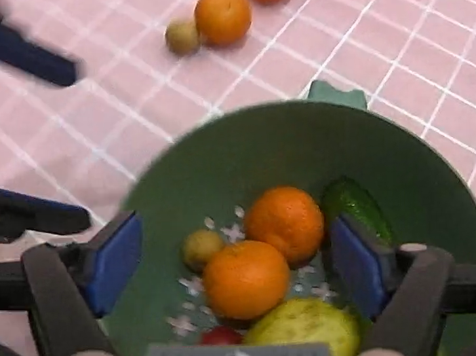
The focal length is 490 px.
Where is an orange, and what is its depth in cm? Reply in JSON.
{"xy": [246, 278], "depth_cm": 24.5}
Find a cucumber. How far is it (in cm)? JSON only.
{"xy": [341, 198], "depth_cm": 27.6}
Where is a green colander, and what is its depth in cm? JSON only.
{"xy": [319, 139], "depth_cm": 28.1}
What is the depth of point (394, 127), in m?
0.257
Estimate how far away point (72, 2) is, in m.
0.431
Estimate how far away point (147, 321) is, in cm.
24.5
